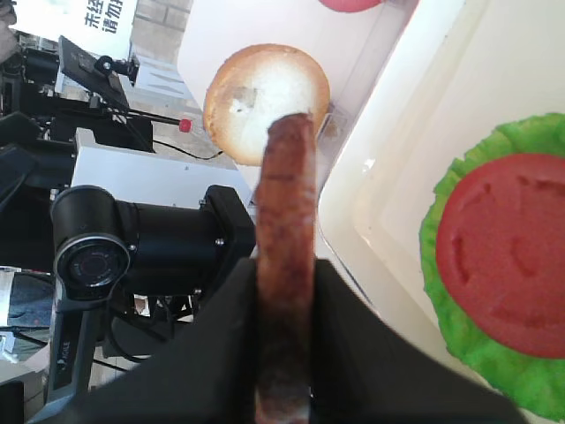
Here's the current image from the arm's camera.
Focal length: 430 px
Checking: how far is the spot at pixel <256, 59> from my camera right now in centimeters?
Answer: About 29.4 cm
Who is nearer to the camera, the spot at pixel <408, 72> or the spot at pixel <78, 268>?
Answer: The spot at pixel <408, 72>
Let me check the distance from the spot at pixel <329, 223> to the spot at pixel <511, 189>. (in centimeters)
Answer: About 13.8 cm
In this picture, how far from the camera is the spot at pixel <11, 300> in centimeters?
Answer: About 264.4 cm
Is the camera more than 13 cm away from the spot at pixel <329, 223>?
Answer: Yes
